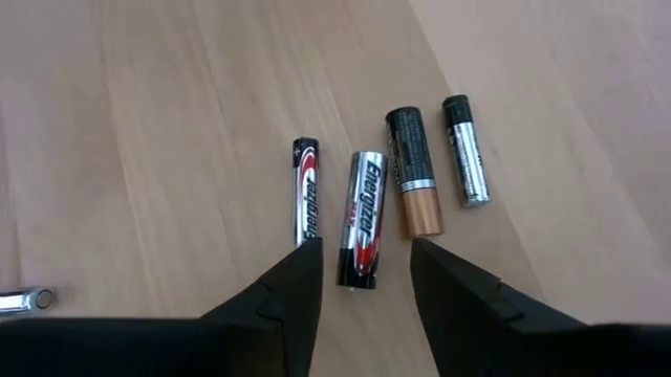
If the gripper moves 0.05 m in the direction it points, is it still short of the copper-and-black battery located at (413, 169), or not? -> No
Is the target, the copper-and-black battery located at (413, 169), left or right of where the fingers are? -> right
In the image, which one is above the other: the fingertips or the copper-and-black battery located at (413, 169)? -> The copper-and-black battery located at (413, 169)
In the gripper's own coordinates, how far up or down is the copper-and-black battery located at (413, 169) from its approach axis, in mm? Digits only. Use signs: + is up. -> 20
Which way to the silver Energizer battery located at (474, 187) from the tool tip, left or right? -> right
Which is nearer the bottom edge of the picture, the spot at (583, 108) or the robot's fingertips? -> The robot's fingertips
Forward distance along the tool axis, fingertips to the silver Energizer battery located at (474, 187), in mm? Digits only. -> 19
